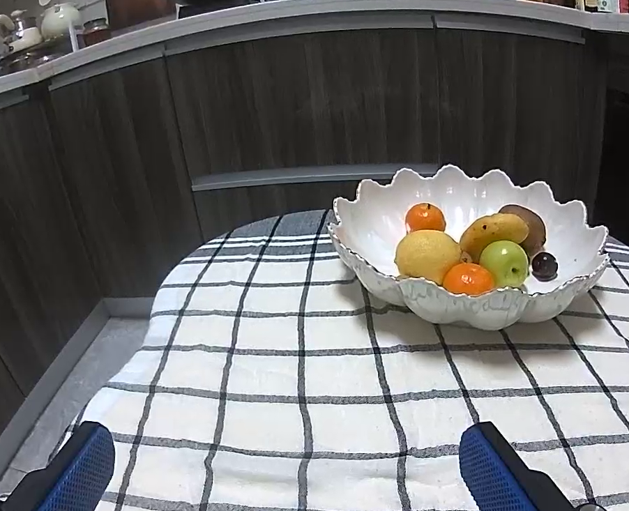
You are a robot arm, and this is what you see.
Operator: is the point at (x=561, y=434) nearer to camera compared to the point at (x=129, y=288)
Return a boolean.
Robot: True
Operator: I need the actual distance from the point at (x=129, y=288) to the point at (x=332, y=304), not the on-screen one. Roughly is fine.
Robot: About 94 centimeters
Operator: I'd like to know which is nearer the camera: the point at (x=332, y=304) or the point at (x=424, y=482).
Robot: The point at (x=424, y=482)
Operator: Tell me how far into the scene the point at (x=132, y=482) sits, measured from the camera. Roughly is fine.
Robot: About 23 centimeters
